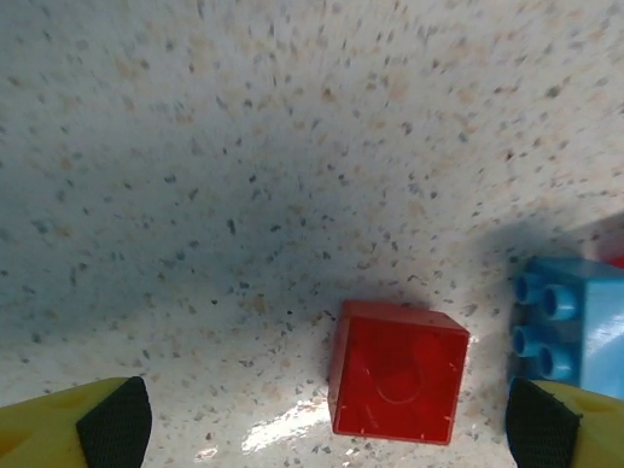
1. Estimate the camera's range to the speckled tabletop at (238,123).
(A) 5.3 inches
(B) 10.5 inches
A
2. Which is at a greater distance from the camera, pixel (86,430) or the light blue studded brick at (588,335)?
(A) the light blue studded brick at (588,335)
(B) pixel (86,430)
A
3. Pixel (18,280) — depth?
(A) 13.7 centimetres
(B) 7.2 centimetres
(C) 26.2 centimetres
A
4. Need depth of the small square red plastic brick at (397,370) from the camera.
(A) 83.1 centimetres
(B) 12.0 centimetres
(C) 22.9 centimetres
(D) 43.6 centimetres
B
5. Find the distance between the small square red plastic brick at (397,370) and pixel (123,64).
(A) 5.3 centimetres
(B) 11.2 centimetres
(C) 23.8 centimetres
B
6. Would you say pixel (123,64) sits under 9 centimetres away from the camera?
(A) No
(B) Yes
A
